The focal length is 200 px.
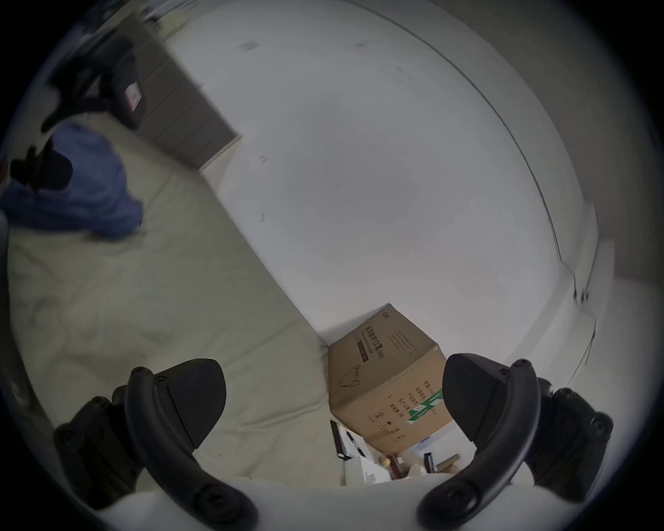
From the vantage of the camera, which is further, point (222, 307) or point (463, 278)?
point (463, 278)

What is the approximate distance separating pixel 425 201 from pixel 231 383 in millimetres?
1376

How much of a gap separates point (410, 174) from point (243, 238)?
1114mm

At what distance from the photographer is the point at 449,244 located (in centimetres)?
121.0

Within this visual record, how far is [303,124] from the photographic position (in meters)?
1.092

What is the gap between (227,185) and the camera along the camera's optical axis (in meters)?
1.100

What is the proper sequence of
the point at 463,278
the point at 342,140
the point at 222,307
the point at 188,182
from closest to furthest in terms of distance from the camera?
the point at 222,307 → the point at 188,182 → the point at 342,140 → the point at 463,278

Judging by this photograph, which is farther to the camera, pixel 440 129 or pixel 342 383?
pixel 440 129

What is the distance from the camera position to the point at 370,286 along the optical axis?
1.212 metres

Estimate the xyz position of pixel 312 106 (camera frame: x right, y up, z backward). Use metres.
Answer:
(-0.138, 1.109, -1.077)

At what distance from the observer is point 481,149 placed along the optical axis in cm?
118.3

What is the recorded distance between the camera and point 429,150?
3.795ft

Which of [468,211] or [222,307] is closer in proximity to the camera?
[222,307]

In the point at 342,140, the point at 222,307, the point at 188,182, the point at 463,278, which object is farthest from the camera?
the point at 463,278

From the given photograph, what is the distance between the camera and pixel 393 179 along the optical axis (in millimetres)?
1160

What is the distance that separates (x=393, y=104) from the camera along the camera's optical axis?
1.115 metres

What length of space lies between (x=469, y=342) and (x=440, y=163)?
4.624 ft

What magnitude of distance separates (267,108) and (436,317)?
1909mm

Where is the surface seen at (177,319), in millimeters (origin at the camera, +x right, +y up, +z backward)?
(-310, -109, -308)

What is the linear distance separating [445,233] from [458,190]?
0.364 metres

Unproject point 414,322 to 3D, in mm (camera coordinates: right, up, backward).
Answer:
(570, -390, -1242)

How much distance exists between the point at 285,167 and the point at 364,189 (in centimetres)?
51.9

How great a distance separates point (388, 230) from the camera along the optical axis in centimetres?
118.5
